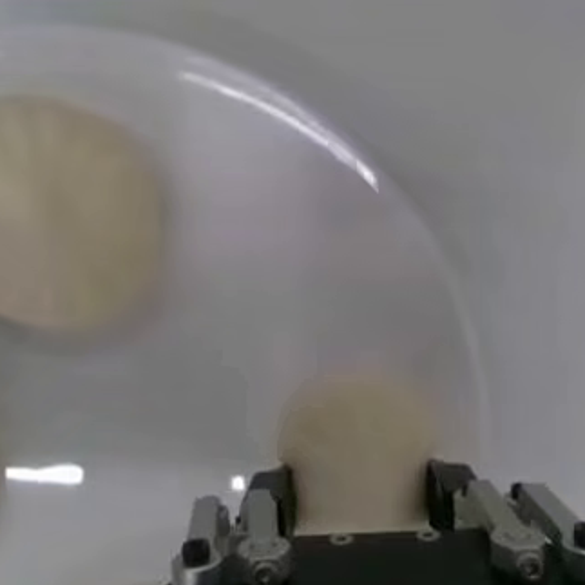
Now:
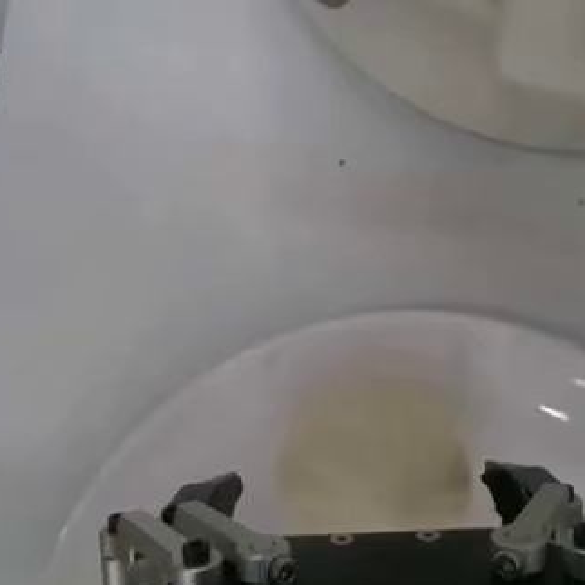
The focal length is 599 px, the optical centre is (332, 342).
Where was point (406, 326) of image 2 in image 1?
[91, 41]
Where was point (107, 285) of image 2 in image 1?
out of view
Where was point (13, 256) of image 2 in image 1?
out of view
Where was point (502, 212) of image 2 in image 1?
out of view
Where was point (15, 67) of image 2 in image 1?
out of view
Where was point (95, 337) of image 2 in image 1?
out of view
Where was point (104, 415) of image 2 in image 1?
out of view
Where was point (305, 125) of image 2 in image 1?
out of view
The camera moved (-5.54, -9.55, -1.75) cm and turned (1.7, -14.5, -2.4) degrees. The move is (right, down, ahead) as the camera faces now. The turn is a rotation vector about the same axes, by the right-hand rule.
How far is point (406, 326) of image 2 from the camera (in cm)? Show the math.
Match in image 1: (91, 41)
Lens distortion: small
Corrected for the turn = (91, 41) rotated by (-1.7, 14.5, 2.4) degrees = (267, 75)
Parallax in y = 75 − 326 = -251 px
Pixels from centre = 75 − 342 = -267 px
Depth = (focal length × move down − pixels from centre × move ahead) / parallax = (599 × (-9.55) − (-267) × (-1.75)) / (-251) = (-5720.45 − 467.25) / (-251) = -6187.7 / (-251) = 24.7 cm
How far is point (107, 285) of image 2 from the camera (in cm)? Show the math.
Match in image 1: out of view, so can't triangulate
Depth by eye ≈ 25.7 cm
